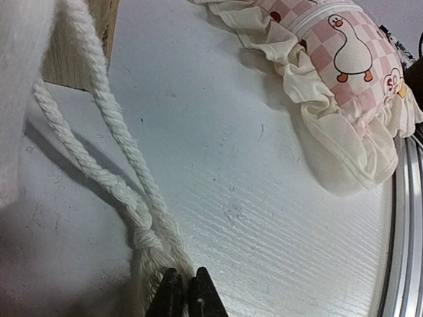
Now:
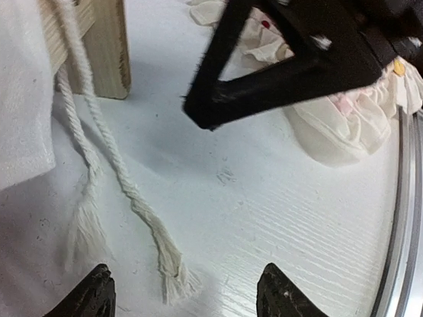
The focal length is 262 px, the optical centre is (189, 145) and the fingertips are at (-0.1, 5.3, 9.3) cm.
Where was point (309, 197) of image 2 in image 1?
[319, 234]
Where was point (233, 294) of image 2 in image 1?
out of view
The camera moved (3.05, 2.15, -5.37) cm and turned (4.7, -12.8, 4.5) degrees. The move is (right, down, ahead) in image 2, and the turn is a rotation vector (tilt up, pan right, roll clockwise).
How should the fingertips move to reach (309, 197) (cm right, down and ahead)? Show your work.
In image 1: (319, 234)
Lens distortion: too large to triangulate
Depth by eye ≈ 16.9 cm
Right of the camera ≈ 8.4 cm
Down from the camera ≈ 3.7 cm
Offset = (right, down, depth) − fingertips = (8.4, 3.7, 16.9) − (-0.1, 5.3, 9.3) = (8.5, -1.6, 7.6) cm
Between the fingers? no
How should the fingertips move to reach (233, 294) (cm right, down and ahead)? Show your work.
In image 1: out of view, so can't triangulate
Depth by eye ≈ 13.2 cm
Right of the camera ≈ 2.5 cm
Down from the camera ≈ 8.6 cm
Offset = (right, down, depth) − fingertips = (2.5, 8.6, 13.2) − (-0.1, 5.3, 9.3) = (2.6, 3.3, 3.9) cm
Between the fingers? no
